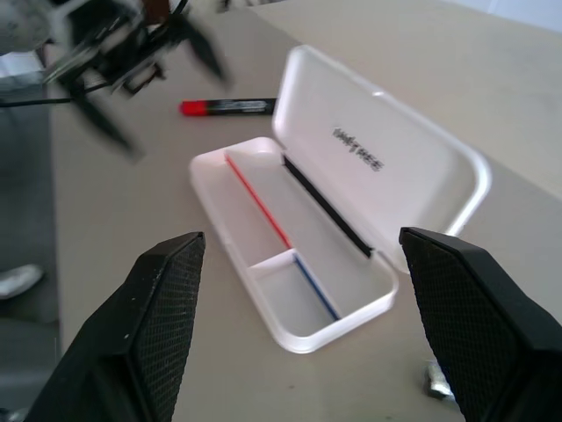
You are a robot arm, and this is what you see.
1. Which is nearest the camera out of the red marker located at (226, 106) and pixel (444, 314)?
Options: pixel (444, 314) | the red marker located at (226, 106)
pixel (444, 314)
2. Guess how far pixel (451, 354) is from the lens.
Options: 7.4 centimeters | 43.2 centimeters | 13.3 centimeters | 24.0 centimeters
7.4 centimeters
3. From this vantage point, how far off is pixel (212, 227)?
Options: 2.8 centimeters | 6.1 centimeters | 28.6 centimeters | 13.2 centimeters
28.6 centimeters
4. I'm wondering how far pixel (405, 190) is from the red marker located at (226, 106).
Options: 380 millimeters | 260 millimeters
260 millimeters
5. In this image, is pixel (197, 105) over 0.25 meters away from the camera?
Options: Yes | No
Yes
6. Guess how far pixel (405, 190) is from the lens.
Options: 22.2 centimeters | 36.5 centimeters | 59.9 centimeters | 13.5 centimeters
22.2 centimeters
